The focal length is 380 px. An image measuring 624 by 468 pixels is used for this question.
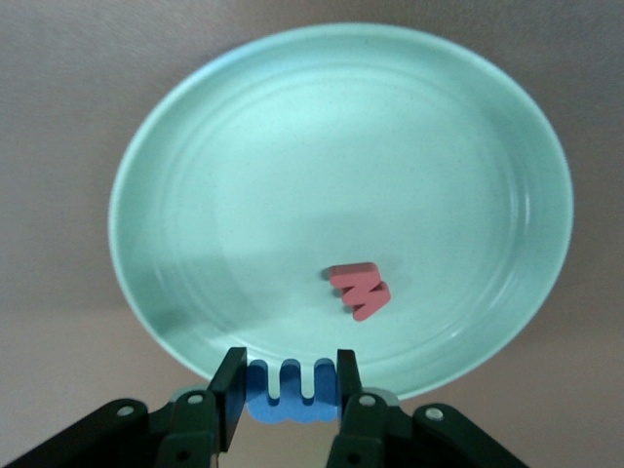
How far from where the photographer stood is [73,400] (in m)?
0.263

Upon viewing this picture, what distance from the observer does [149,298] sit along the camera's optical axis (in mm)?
183

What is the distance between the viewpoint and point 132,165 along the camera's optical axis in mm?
141

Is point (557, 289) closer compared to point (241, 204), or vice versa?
point (241, 204)

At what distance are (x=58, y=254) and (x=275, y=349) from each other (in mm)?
128

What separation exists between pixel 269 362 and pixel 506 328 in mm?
132

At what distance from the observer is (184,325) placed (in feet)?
0.657

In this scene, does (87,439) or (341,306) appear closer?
(87,439)

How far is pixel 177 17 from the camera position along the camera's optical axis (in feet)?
0.459

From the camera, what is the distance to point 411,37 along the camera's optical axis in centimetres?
11.8

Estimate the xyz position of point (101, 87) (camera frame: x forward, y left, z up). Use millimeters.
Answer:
(153, 87, 62)

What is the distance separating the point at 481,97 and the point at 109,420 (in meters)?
0.161

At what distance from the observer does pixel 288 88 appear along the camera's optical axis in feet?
0.487

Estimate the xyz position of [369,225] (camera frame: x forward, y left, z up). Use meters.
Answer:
(0.185, -0.026, 0.006)

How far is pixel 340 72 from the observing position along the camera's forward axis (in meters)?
0.144

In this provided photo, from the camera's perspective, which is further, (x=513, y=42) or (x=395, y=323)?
(x=395, y=323)

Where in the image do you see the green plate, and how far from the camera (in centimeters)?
(322, 145), 16.3 centimeters

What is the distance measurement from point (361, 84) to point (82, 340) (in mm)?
220
